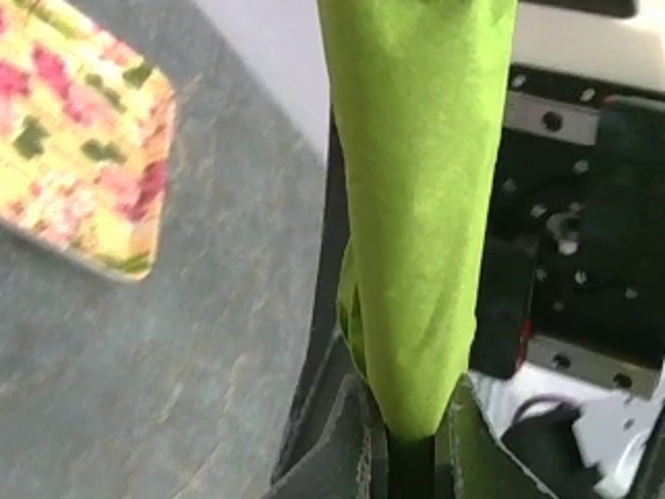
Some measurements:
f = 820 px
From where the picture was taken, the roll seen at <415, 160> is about 9.8 centimeters away.
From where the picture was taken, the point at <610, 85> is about 20.9 centimeters away.
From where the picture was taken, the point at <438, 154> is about 9.8 centimeters away.
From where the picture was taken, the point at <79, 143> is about 55.9 centimeters away.
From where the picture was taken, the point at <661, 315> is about 22.6 centimeters away.
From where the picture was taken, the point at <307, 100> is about 83.1 centimeters away.
